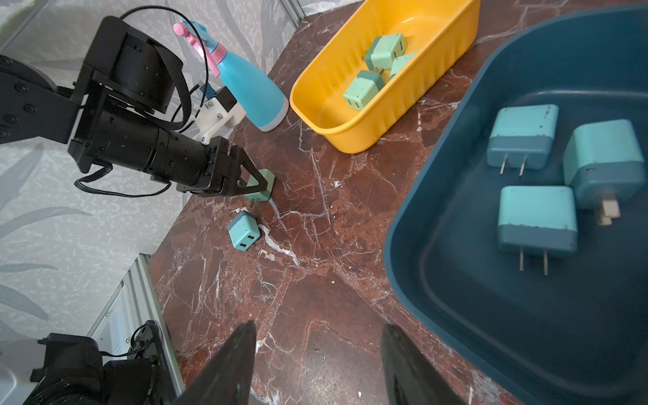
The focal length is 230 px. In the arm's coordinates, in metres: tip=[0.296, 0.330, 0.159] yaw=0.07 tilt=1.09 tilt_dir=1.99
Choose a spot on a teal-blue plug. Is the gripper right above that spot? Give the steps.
Teal-blue plug: at (244, 228)
Where the gripper would land: (408, 340)
Error right in the image ≈ -0.210 m
Error up in the image ≈ 0.139 m
Image right, in the arm's axes = (cos(yaw), sin(yaw)) = (cos(0.07), sin(0.07)) = (0.998, 0.070)
Image up, in the arm's axes = (-sin(yaw), cos(yaw)) = (-0.070, 0.998)
Move = error right × image right + error up × image up = -0.210 × (0.998, 0.070) + 0.139 × (-0.070, 0.998) = (-0.219, 0.124) m
New position = tip + move = (0.296, 0.330) + (-0.219, 0.124) = (0.077, 0.454) m
Distance to move = √((-0.219)² + 0.124²) = 0.252 m
Lined up (within 0.02 m)? 0.252 ≥ 0.02, so no
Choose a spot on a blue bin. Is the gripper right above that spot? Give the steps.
Blue bin: at (554, 333)
Where the gripper would land: (408, 340)
Error right in the image ≈ 0.099 m
Error up in the image ≈ 0.004 m
Image right, in the arm's axes = (cos(yaw), sin(yaw)) = (cos(0.07), sin(0.07)) = (0.998, 0.070)
Image up, in the arm's axes = (-sin(yaw), cos(yaw)) = (-0.070, 0.998)
Move = error right × image right + error up × image up = 0.099 × (0.998, 0.070) + 0.004 × (-0.070, 0.998) = (0.099, 0.011) m
New position = tip + move = (0.296, 0.330) + (0.099, 0.011) = (0.395, 0.341) m
Distance to move = √(0.099² + 0.011²) = 0.100 m
Lined up (within 0.02 m)? 0.100 ≥ 0.02, so no
